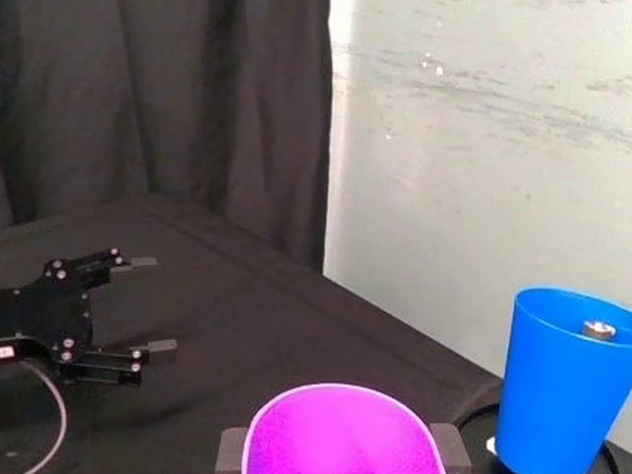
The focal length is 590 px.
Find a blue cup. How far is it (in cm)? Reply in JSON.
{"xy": [570, 377], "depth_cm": 25.4}
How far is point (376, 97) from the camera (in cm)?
92.0
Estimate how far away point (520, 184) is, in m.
0.769
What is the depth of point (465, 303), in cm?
90.5
